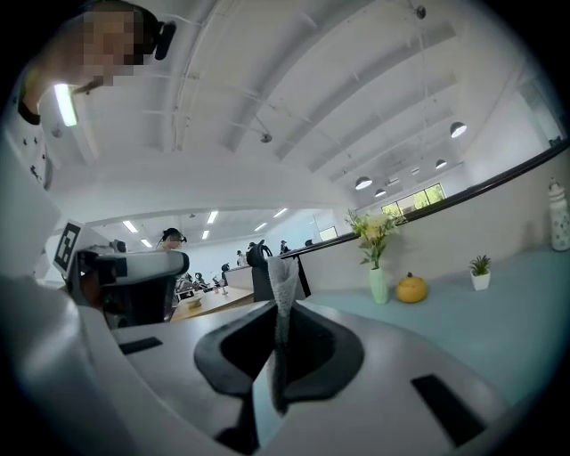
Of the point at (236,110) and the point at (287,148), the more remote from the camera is the point at (287,148).
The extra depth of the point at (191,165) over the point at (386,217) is 1.7 m.
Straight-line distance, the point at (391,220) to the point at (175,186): 2.7 m.
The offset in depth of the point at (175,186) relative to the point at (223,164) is -0.6 m.
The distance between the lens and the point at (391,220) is 0.3 m.
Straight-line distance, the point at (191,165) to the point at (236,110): 1.3 m.
